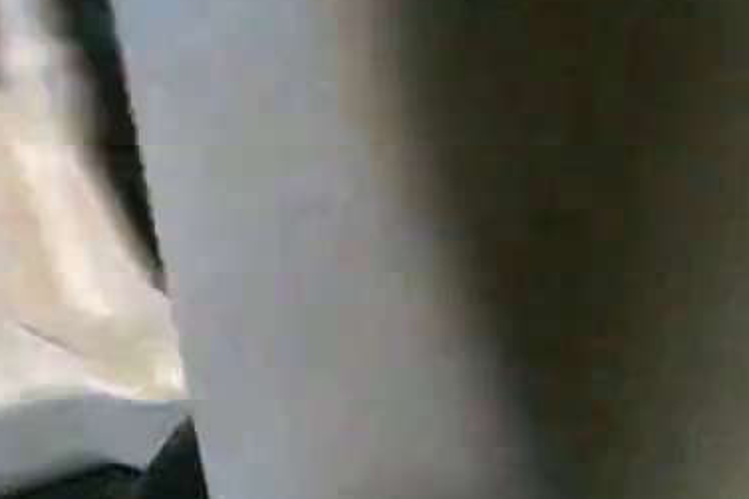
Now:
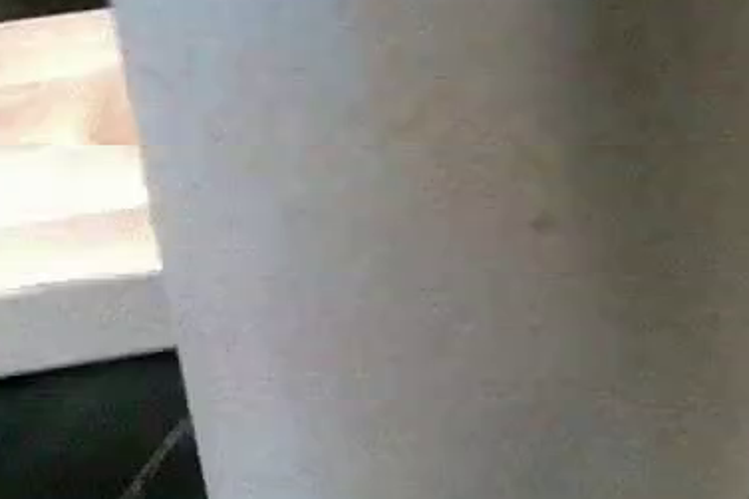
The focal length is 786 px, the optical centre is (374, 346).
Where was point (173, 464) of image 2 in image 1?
on the gripper
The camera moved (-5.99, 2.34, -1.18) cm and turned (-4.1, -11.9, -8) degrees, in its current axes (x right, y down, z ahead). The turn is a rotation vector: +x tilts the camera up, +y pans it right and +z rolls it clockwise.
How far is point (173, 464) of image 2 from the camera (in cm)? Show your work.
Same point in image 1: it moves with the camera, so can't triangulate
Estimated depth ~ 8.9 cm
